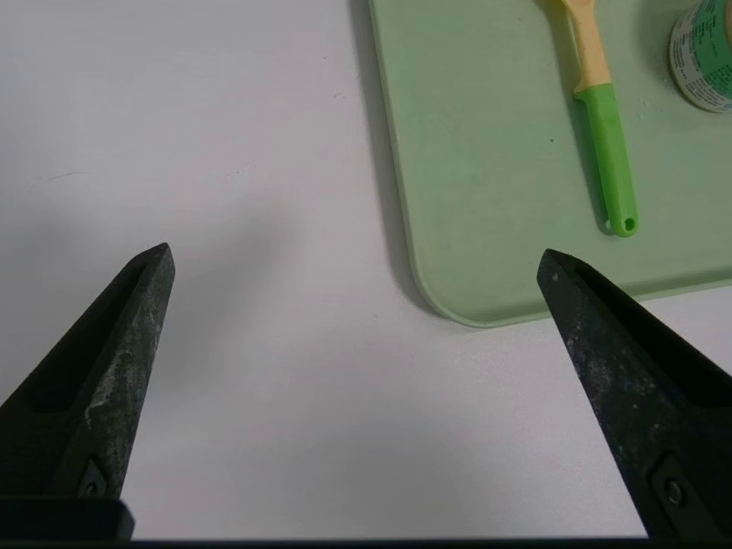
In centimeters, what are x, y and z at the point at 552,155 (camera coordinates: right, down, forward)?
(9.3, -6.0, 25.7)

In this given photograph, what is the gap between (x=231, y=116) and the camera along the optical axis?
218mm

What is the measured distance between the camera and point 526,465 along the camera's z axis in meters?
0.245

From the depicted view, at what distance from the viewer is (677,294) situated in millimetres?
266

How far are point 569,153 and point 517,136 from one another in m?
0.029

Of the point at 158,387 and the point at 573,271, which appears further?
the point at 158,387

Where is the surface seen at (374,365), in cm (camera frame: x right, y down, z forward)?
(0.3, 4.2, 22.8)

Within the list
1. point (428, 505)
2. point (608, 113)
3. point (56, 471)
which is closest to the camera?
point (56, 471)

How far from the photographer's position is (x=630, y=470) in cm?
9.3

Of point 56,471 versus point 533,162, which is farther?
point 533,162

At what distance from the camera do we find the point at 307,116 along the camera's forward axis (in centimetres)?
22.7

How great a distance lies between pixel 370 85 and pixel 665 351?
0.184 m

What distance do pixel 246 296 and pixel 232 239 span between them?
0.027m

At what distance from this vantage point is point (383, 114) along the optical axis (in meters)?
0.238

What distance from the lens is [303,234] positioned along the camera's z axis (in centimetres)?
22.3

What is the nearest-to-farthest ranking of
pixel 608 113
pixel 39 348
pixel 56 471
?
pixel 56 471, pixel 39 348, pixel 608 113

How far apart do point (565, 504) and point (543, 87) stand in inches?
8.19

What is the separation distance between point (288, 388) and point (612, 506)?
175mm

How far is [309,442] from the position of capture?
0.218m

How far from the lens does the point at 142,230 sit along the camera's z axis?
20.4 centimetres

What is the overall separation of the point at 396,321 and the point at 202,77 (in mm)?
143

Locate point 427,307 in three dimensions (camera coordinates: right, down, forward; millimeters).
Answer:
(28, 16, 237)

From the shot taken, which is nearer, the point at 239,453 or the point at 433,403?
the point at 239,453
